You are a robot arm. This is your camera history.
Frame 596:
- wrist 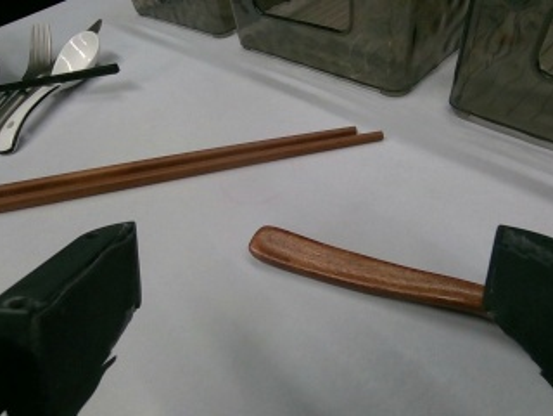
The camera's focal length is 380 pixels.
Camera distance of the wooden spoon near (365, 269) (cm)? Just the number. 14.3
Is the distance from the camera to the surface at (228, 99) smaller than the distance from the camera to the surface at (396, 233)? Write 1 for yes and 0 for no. 0
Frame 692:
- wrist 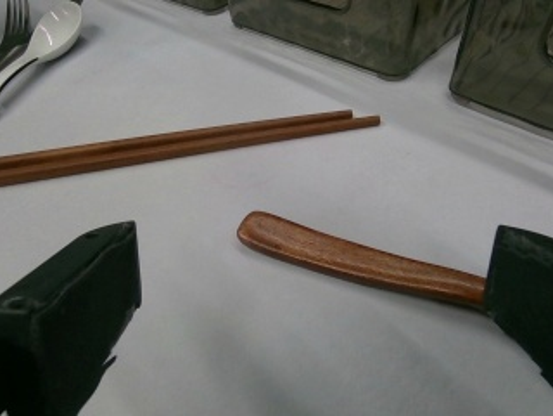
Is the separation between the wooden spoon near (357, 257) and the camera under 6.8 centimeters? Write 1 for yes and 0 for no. 0
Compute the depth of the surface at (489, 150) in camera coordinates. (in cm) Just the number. 16.8
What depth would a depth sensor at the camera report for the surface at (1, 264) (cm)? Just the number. 16.3
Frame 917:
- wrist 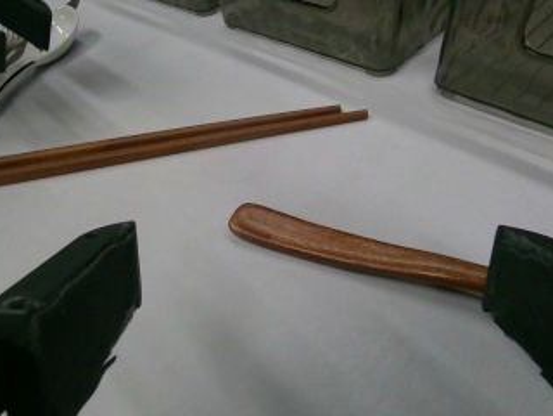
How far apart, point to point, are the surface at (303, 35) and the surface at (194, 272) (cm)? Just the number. 16.8
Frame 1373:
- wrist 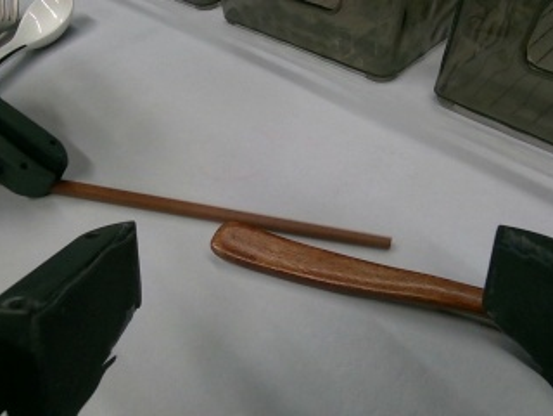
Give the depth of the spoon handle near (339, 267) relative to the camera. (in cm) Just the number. 13.5
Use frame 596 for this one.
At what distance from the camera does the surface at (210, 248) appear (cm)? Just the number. 17.0
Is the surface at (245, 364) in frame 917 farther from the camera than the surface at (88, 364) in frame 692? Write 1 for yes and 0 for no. 1
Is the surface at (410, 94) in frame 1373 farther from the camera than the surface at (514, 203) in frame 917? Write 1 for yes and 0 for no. 1
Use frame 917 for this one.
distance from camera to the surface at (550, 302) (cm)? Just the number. 6.9
